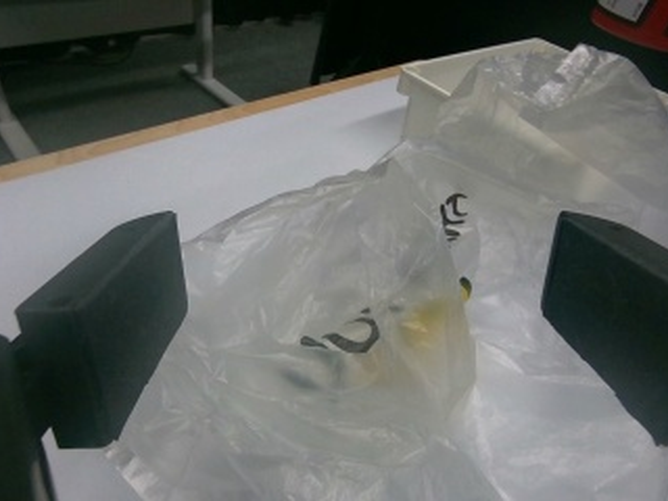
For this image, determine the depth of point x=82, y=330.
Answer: 6.6 cm
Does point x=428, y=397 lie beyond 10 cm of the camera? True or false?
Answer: true
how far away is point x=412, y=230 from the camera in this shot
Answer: 20.6 cm
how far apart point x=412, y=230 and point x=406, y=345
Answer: 5.2 cm
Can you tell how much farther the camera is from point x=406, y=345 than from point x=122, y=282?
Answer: 11.4 cm
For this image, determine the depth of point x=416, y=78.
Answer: 44.2 cm
